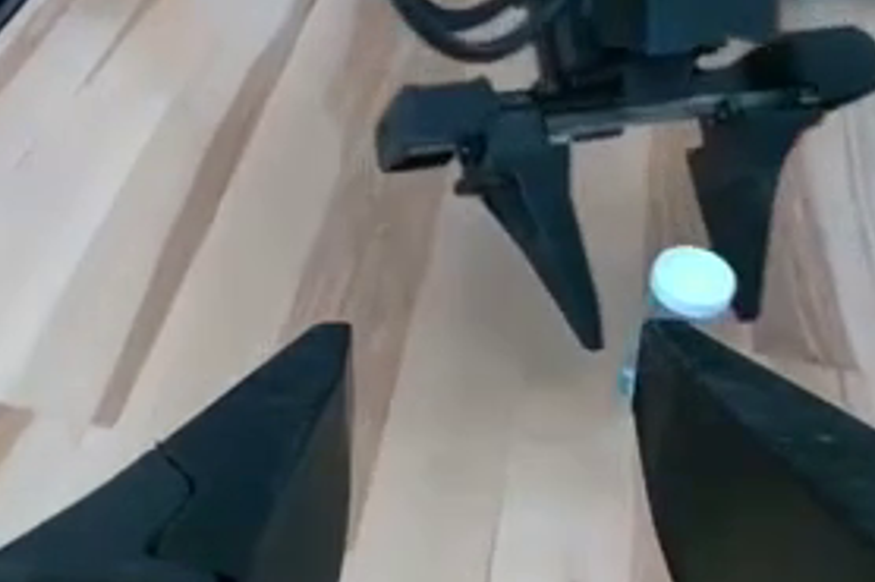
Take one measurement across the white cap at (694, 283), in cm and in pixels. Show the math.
Actual span ≈ 2.9 cm
Opposite edges: (649, 283), (734, 283)
Apparent span = 734 - 649 = 85 px
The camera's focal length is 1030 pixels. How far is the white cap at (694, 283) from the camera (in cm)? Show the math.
Depth = focal length * actual span / apparent span = 1030 * 2.9 / 85 = 35.1 cm
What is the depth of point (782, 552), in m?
0.073
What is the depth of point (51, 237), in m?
0.411
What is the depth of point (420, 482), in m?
0.344
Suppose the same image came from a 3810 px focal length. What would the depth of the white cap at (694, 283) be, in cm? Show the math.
Depth = focal length * actual span / apparent span = 3810 * 2.9 / 85 = 130.0 cm
